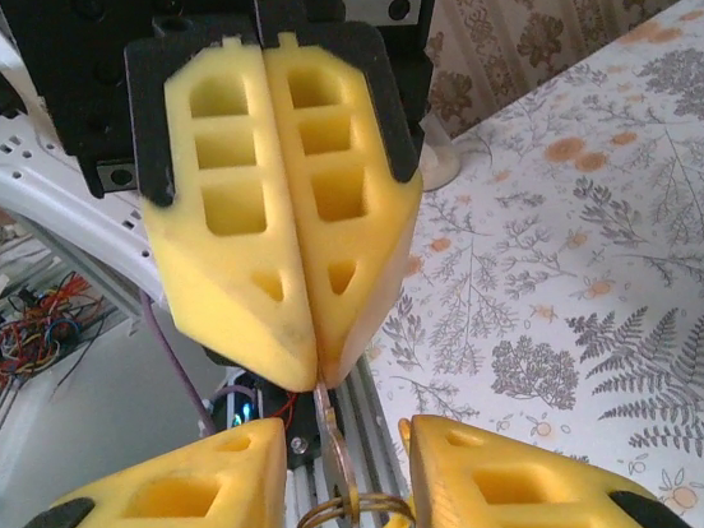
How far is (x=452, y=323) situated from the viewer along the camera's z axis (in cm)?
43.3

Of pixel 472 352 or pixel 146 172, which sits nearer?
pixel 146 172

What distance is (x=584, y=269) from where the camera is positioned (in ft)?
1.316

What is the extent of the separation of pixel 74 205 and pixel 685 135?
51.7cm

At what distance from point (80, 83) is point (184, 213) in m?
0.057

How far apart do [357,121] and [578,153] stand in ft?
1.549

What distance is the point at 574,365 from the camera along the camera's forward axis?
0.350m

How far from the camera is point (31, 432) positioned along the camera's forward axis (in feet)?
2.232

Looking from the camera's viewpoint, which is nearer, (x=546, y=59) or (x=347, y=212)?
(x=347, y=212)

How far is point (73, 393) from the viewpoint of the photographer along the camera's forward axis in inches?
27.47

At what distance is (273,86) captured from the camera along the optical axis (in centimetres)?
9.5

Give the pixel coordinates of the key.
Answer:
[328, 435]

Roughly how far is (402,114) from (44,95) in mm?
83

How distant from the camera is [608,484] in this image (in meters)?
0.066

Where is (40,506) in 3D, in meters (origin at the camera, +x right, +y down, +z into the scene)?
(-0.349, 0.272, 0.550)

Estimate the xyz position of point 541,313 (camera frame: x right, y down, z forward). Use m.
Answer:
(0.149, 0.038, 0.394)

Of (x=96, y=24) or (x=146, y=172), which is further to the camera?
(x=96, y=24)

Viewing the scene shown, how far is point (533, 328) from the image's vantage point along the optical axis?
1.271 feet
